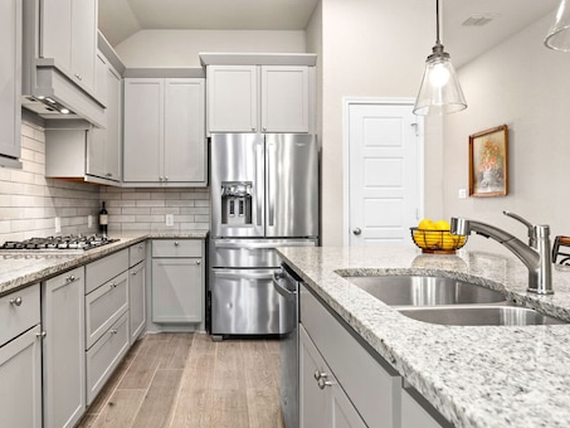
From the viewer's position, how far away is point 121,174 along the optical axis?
3.76 metres

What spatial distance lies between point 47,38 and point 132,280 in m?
1.82

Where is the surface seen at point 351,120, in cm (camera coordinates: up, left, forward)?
(81, -57, 362)

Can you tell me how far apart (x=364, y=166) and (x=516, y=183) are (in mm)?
2061

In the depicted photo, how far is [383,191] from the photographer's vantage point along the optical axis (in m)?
3.67

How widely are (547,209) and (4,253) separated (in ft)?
14.9

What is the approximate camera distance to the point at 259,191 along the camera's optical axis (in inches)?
137

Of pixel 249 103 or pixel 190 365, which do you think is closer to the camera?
pixel 190 365

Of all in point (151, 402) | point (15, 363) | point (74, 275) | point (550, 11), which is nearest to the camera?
point (15, 363)

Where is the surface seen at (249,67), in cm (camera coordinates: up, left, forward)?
(133, 33, 371)

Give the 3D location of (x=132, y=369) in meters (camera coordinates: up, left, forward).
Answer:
(-1.10, 1.08, 2.81)

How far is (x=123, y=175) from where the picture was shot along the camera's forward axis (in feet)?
12.4

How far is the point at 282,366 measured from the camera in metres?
2.12

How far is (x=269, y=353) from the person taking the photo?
128 inches

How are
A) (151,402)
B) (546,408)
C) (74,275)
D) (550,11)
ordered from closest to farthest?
1. (546,408)
2. (74,275)
3. (151,402)
4. (550,11)

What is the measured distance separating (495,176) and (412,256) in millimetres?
3559

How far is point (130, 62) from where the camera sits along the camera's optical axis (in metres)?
4.16

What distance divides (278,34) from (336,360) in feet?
13.0

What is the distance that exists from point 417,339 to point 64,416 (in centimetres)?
174

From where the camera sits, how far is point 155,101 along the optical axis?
12.5 ft

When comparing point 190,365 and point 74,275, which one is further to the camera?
point 190,365

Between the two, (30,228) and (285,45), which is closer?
(30,228)

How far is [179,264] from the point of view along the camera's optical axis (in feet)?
11.8
